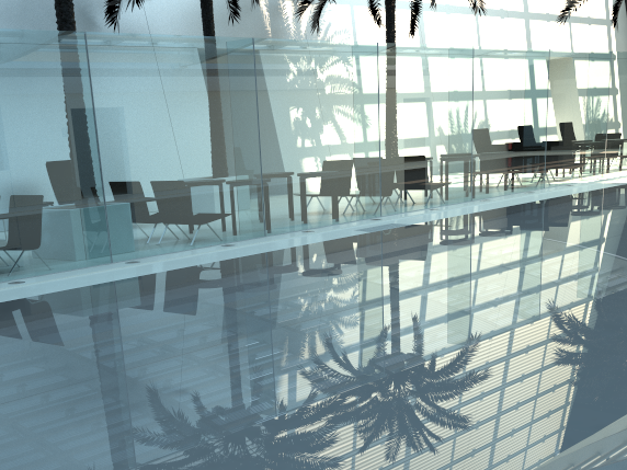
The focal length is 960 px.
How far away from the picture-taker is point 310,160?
1513cm

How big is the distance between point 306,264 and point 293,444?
680 centimetres

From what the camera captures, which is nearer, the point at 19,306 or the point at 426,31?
the point at 19,306

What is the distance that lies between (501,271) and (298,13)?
16144 mm

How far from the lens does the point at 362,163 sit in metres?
16.1

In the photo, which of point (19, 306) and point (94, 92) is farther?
point (94, 92)

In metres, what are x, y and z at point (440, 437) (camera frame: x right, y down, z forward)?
(0.64, 1.00, 4.77)

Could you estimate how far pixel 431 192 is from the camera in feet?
57.9

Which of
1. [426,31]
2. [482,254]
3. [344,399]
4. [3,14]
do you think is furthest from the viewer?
[426,31]

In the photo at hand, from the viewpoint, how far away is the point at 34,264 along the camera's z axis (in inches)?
448

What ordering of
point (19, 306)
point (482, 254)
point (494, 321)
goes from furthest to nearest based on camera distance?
point (482, 254) → point (19, 306) → point (494, 321)

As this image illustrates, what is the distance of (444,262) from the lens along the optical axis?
36.4 ft

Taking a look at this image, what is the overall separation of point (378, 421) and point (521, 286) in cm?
444

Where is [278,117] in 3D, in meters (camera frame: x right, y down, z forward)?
(-0.50, -1.61, 14.57)

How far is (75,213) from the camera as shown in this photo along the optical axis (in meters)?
11.8

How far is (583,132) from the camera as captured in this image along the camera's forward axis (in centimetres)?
2203

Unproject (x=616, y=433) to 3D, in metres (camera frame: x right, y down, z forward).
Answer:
(1.51, 0.96, 4.71)

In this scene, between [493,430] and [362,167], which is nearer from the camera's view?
[493,430]

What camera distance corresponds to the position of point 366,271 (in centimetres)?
1074

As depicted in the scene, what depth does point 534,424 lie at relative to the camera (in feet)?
16.1

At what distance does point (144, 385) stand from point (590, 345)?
9.99ft

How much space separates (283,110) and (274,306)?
6.27 meters

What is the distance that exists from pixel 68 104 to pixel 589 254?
20.4ft
